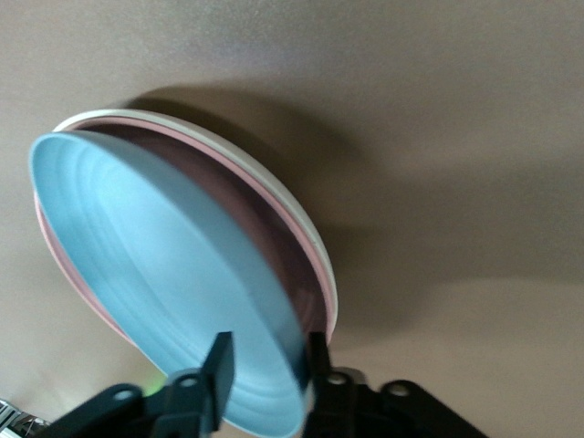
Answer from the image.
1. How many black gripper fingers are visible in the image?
Two fingers.
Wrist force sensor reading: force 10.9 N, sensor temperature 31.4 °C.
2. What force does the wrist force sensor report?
10.9 N.
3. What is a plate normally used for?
Serving or holding food.
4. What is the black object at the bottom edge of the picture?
It is the robot's gripper, with two black fingers.
5. Quick one: depth of the beige plate located at x=187, y=130 (cm)? Roughly is fine. Format: JSON
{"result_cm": 15}
6. Depth of the point at x=110, y=116 from the viewer (cm)? Roughly is fine. Format: JSON
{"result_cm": 15}
7. Let me know the depth of the blue plate located at x=156, y=256. In cm, please. Roughly is fine. Format: JSON
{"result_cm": 21}
8. What distance is the pink plate located at x=239, y=189 from the camera at (cm)? Roughly is fine. Format: JSON
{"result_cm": 17}
